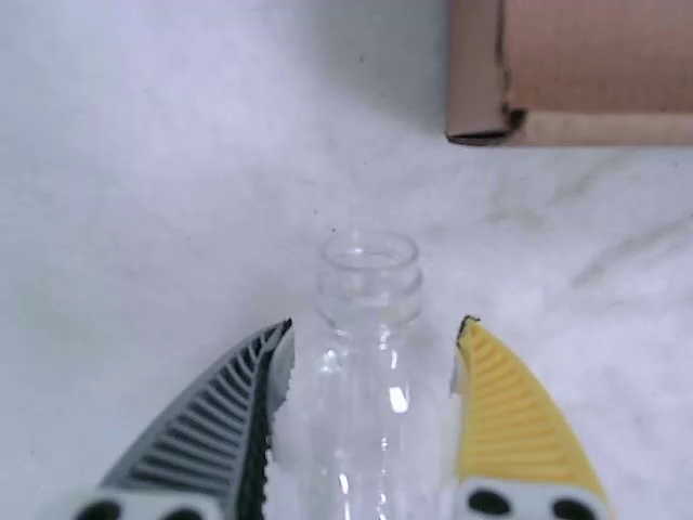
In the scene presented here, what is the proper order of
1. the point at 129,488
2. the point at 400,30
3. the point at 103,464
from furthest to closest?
the point at 103,464 → the point at 400,30 → the point at 129,488

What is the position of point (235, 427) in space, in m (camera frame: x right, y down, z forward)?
(-0.021, 0.031, 0.091)

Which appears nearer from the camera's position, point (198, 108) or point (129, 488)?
point (129, 488)

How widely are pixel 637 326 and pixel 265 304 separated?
3.98 inches

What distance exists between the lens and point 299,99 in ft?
0.402

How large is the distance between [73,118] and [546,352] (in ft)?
0.457

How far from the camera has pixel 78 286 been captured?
0.442 ft

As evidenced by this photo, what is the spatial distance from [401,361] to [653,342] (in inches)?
2.73

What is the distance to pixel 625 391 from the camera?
137mm

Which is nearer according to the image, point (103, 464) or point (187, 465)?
point (187, 465)

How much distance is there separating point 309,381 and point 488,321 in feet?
0.169

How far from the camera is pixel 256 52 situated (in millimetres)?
120

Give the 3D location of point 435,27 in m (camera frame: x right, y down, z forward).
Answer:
(0.021, -0.056, 0.118)

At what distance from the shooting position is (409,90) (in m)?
0.121

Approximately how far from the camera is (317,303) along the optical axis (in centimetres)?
13.1

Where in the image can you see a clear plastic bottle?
(368, 270)

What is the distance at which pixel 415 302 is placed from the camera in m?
0.129

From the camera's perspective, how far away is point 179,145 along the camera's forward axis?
0.412ft
